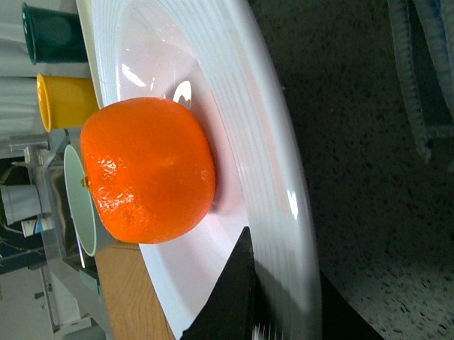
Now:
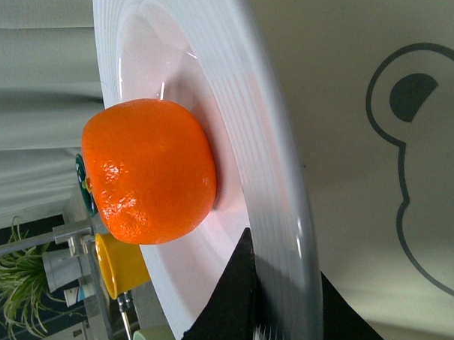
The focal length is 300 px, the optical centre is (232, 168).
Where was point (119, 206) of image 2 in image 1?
moved
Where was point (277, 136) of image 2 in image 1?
moved
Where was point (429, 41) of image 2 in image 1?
out of view
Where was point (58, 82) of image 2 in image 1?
out of view
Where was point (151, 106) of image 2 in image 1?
moved
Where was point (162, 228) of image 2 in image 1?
moved
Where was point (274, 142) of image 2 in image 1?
moved
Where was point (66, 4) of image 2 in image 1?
out of view
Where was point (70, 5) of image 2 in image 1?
out of view
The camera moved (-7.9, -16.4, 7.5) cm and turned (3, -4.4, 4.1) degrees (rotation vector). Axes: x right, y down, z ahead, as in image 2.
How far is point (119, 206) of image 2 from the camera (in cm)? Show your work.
Match in image 1: it moved, so can't triangulate
Depth by eye ≈ 12.6 cm
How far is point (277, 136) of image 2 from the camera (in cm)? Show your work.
Match in image 1: it moved, so can't triangulate
Depth by eye ≈ 5.5 cm
